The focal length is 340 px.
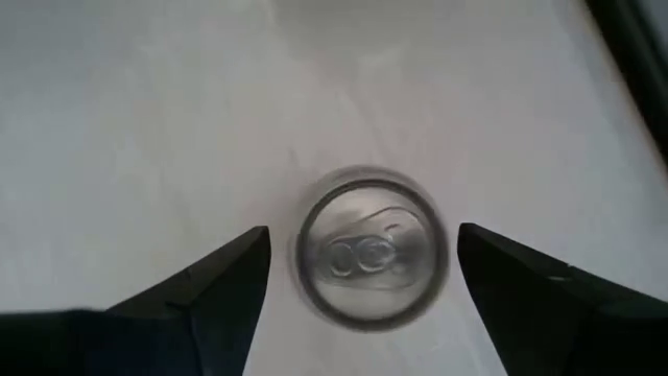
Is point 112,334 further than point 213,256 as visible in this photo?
No

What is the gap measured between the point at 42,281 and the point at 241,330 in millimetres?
230

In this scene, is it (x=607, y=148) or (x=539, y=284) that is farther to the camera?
(x=607, y=148)

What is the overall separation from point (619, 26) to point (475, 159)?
14.7 centimetres

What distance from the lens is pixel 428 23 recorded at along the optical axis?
0.245 metres

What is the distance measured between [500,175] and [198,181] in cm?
21.2

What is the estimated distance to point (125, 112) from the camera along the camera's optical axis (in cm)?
23.6

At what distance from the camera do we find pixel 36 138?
233 millimetres

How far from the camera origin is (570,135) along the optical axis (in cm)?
24.4

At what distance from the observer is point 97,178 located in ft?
0.764

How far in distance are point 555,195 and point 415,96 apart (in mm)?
123

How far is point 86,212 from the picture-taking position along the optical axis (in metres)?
0.232

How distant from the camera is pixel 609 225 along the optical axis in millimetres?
242

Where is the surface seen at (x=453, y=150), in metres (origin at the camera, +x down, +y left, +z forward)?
(-0.026, -0.085, 0.241)

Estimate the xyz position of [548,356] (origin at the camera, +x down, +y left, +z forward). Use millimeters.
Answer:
(35, -44, 69)

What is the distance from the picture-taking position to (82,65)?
0.237 m

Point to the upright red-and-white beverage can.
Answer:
[372, 251]
